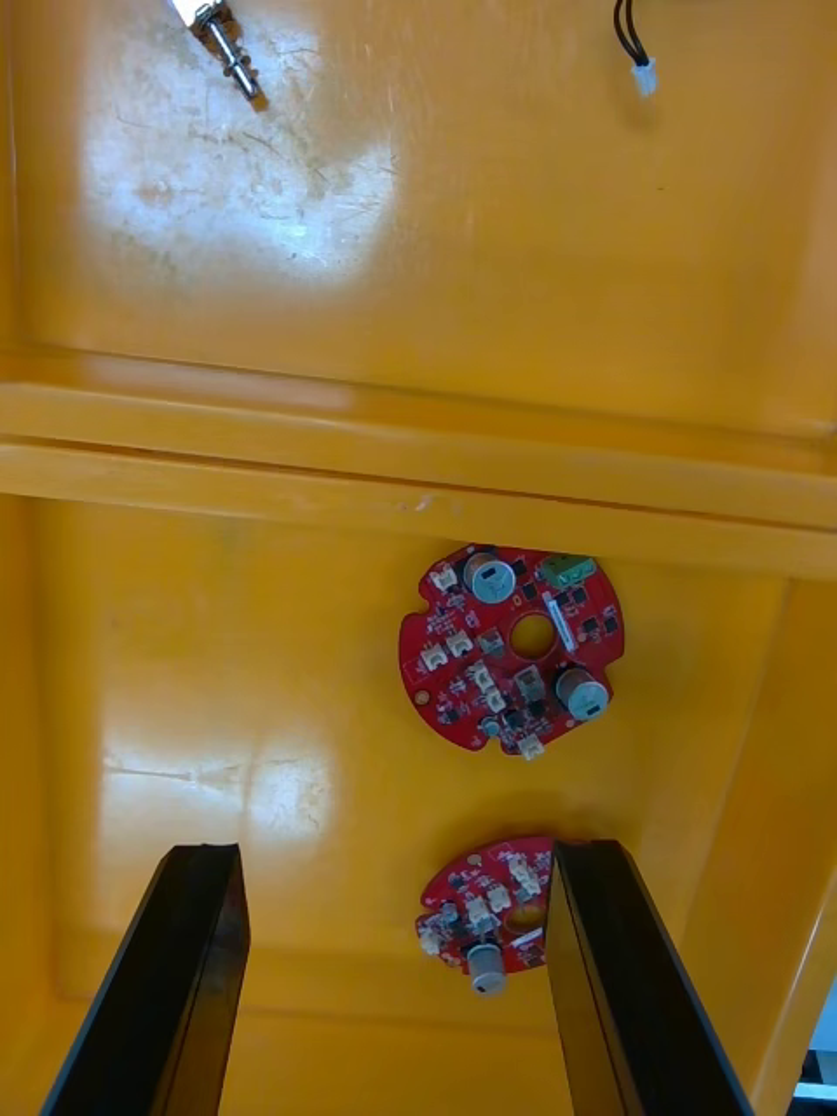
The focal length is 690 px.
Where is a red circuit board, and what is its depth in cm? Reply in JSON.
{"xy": [592, 618], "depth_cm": 27.2}
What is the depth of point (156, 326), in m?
0.244
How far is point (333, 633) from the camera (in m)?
0.277
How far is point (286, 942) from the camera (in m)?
0.325
